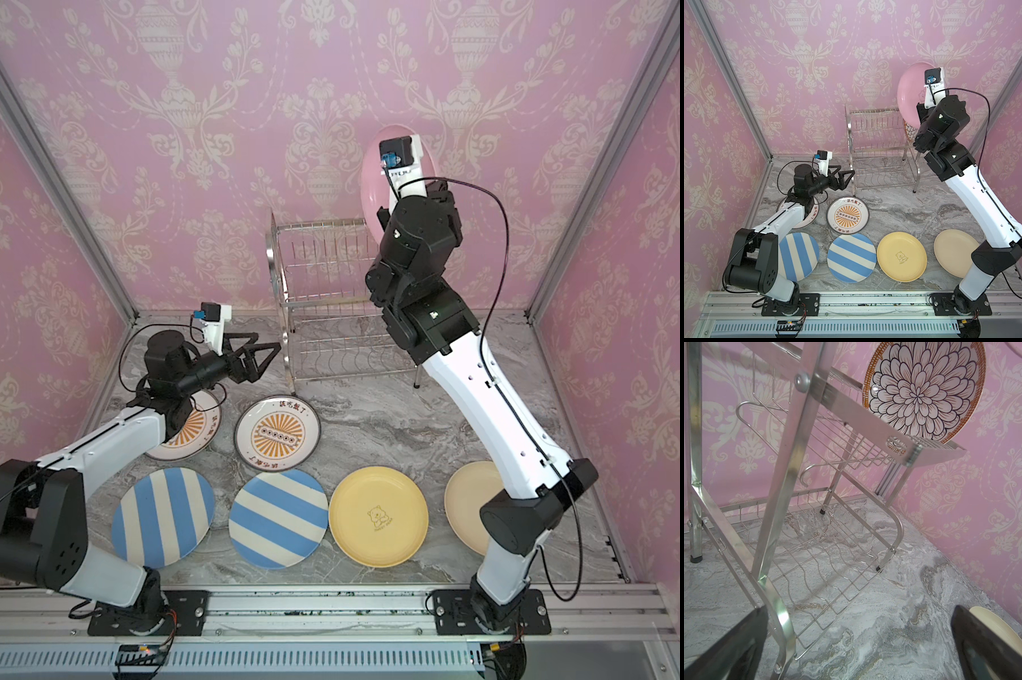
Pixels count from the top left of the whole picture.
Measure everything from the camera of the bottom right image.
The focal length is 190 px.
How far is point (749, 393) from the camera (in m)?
0.320
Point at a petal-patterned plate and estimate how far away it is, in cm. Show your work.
Pixel: (921, 391)
Opposite edges: (863, 392), (981, 392)
Size in the image = 981 − 863 = 118 px
Physical size ≈ 20.1 cm
Distance = focal length × physical size ÷ size in the image = 190 × 20.1 ÷ 118 = 32.4 cm
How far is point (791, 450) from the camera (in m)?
0.123
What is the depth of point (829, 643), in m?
0.319
